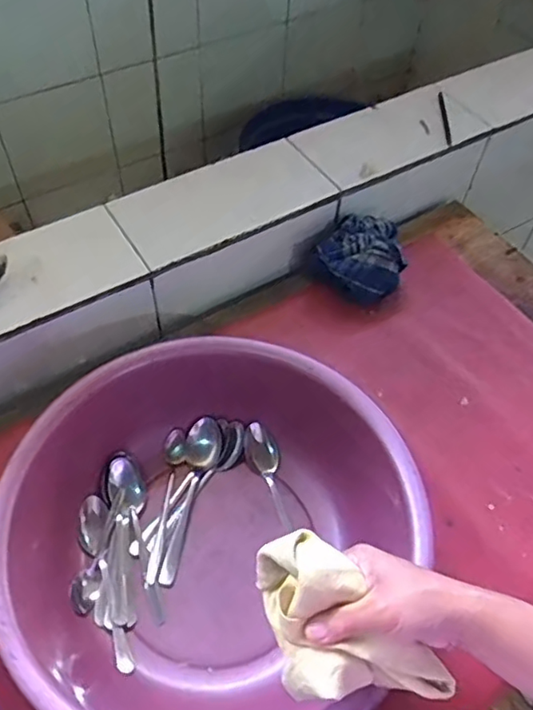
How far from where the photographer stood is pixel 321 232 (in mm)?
878

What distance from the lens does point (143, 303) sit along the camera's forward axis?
0.766 m

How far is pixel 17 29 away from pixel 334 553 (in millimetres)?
1508

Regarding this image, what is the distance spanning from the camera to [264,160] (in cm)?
87.3

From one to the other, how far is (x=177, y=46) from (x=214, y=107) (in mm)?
218

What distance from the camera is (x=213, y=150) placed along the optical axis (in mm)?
1903

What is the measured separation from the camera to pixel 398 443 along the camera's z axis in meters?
0.595

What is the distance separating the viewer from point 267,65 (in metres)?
1.827

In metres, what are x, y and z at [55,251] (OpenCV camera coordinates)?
(-0.270, -0.133, 0.742)

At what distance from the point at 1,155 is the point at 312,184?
1089mm

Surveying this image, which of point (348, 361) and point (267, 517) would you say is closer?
point (267, 517)

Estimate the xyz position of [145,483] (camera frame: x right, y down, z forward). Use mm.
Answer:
(-139, 147, 668)

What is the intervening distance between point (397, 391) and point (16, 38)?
1.303 metres

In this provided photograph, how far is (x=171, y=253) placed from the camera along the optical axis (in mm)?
932

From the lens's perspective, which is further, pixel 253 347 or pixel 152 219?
pixel 152 219

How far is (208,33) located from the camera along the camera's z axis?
165.5cm

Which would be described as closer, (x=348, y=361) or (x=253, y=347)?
(x=253, y=347)

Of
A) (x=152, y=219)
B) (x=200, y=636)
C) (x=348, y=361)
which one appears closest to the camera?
(x=200, y=636)

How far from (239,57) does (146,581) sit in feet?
5.284

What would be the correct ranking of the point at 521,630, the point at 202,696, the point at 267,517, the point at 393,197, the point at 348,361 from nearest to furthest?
the point at 521,630 → the point at 202,696 → the point at 267,517 → the point at 348,361 → the point at 393,197

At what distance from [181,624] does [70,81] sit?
1.458 m

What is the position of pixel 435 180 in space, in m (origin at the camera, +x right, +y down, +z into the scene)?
(0.285, -0.296, 1.004)

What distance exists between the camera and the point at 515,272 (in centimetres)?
92.7
